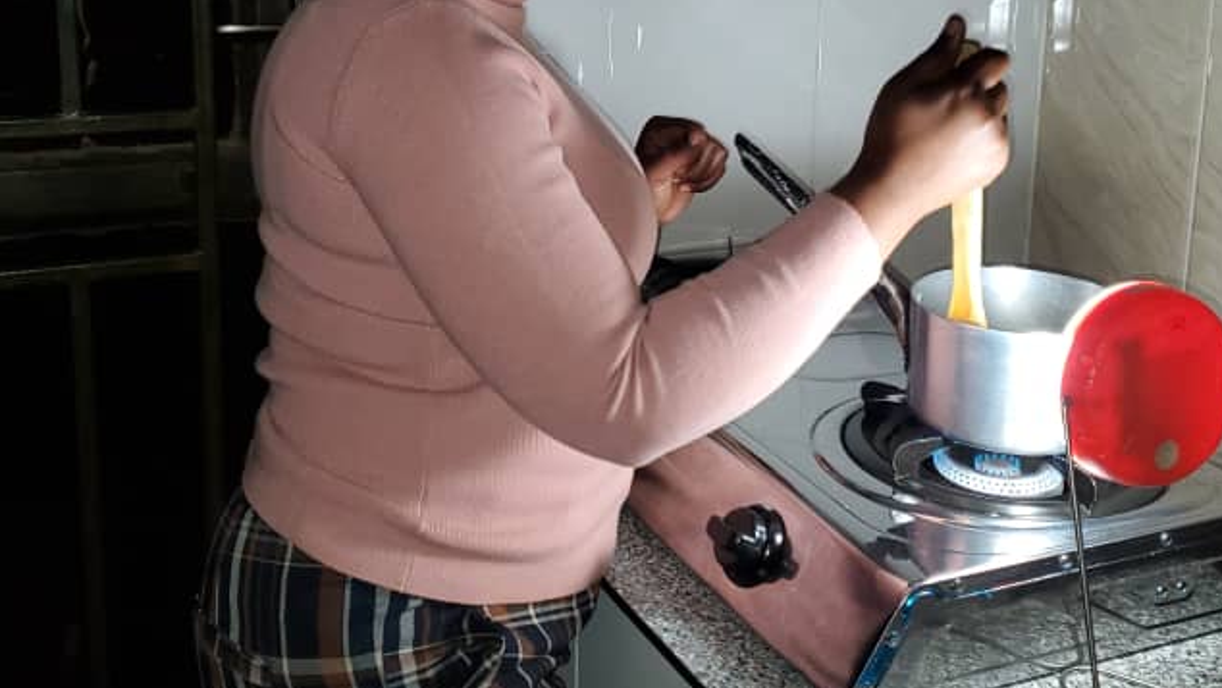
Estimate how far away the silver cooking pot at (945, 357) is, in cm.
97.2
